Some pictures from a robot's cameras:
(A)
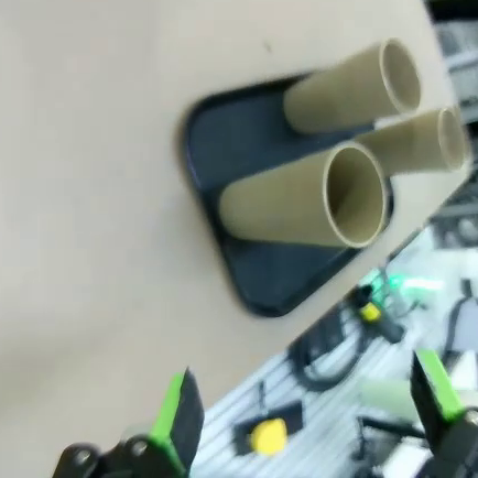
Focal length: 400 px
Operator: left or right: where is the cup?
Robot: right
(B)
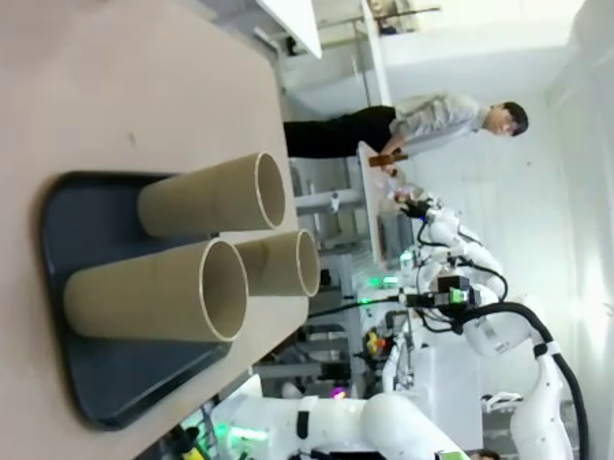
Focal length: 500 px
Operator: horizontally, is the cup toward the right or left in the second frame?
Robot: left
